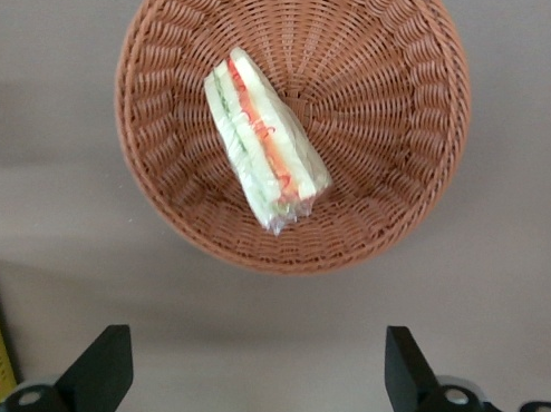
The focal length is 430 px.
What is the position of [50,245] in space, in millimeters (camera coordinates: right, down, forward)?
(-246, 43, 484)

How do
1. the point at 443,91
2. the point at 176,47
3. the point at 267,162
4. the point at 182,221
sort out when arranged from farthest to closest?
the point at 182,221
the point at 176,47
the point at 443,91
the point at 267,162

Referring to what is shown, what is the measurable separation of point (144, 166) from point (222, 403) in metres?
0.343

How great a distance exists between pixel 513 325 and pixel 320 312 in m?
0.223

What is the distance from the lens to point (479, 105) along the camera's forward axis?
1.285ft

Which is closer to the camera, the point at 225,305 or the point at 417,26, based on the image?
the point at 417,26

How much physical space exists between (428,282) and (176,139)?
12.06 inches

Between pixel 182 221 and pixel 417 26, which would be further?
pixel 182 221

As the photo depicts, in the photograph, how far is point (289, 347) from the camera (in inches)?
20.47

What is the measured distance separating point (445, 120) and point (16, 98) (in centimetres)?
39.7

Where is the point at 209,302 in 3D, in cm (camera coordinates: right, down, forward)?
(-7.5, 11.0, 50.1)

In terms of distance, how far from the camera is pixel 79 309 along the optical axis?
0.516m

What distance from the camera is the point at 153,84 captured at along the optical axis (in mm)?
373

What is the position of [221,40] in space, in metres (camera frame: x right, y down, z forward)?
(-0.047, -0.144, 0.372)

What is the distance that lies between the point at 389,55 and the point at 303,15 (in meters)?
0.082

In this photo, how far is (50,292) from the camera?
1.669ft

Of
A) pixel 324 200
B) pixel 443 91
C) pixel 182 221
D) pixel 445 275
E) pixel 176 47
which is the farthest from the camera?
pixel 445 275

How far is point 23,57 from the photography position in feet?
1.324

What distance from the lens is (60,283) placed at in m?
0.503

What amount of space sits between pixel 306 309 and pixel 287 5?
32.0cm

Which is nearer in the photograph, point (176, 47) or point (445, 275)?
point (176, 47)

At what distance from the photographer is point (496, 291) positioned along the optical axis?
470mm

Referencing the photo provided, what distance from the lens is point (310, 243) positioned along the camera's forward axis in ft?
1.383
